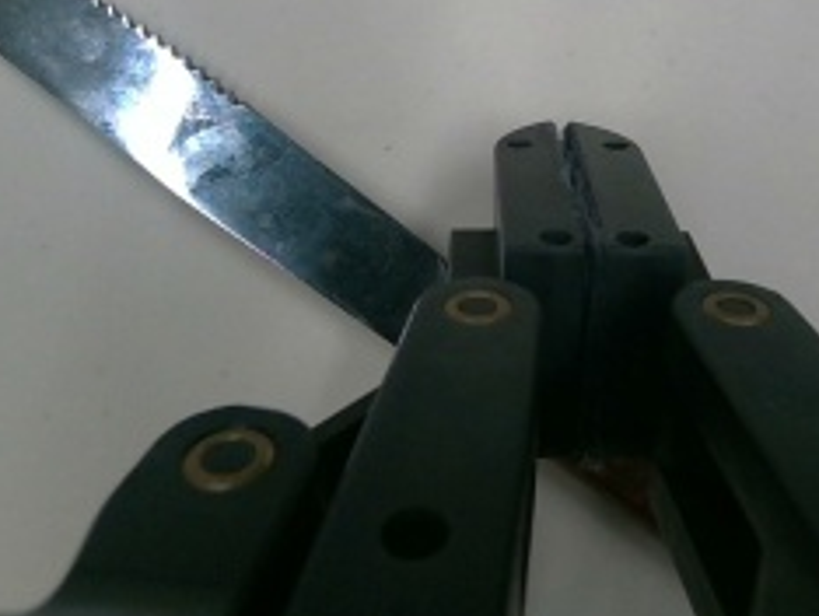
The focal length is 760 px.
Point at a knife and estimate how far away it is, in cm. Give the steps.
Location: (159, 124)
Endpoints: (116, 143), (181, 56)
Span in pixels = sqrt((181 - 116)^2 + (143 - 56)^2) = 109 px
Actual span ≈ 1.5 cm
Depth = focal length * actual span / span in pixels = 760 * 1.5 / 109 = 10.5 cm
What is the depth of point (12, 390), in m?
0.101
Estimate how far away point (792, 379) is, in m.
0.061
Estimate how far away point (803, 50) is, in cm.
11.5
